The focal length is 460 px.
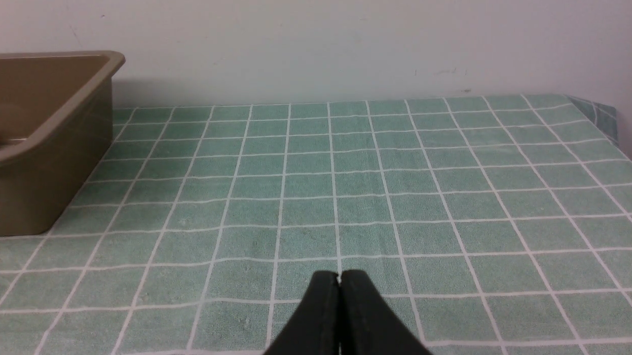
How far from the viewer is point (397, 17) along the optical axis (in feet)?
1.612

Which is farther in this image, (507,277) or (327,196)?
(327,196)

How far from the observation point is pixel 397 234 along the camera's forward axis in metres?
0.357

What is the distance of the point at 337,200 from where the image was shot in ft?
1.288

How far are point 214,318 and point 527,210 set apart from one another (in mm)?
259

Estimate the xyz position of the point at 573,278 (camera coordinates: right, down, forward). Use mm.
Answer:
(176, 69, 316)

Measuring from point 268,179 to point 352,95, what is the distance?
18.3cm

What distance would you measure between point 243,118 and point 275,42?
9.1 centimetres

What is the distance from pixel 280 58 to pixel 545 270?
0.342 meters

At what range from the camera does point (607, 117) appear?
549 millimetres

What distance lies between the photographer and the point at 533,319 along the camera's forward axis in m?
0.096

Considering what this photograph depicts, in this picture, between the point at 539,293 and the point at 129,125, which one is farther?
the point at 129,125

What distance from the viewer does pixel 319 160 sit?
0.444 m

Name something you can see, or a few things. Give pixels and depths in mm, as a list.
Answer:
- bin (40, 142): 323 mm

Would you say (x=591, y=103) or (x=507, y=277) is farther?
(x=591, y=103)

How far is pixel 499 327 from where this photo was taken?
92 mm

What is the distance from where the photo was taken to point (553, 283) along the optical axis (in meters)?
0.313

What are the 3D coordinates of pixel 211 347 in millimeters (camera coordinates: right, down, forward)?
(-64, 104, 280)
